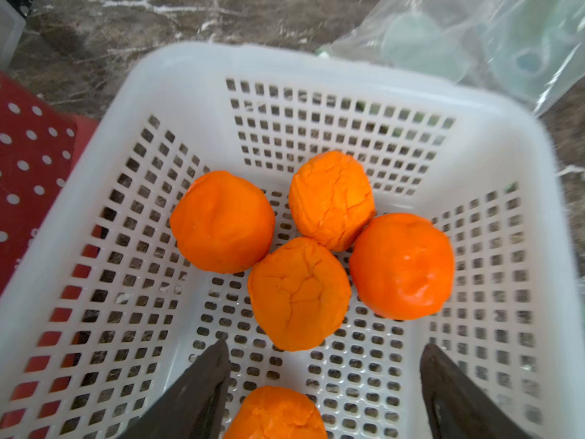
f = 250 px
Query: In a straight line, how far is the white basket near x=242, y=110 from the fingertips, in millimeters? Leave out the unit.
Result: 168
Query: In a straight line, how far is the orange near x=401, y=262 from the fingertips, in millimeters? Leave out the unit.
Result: 81
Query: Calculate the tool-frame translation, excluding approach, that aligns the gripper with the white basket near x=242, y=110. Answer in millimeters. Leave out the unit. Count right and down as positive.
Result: (-60, -72)
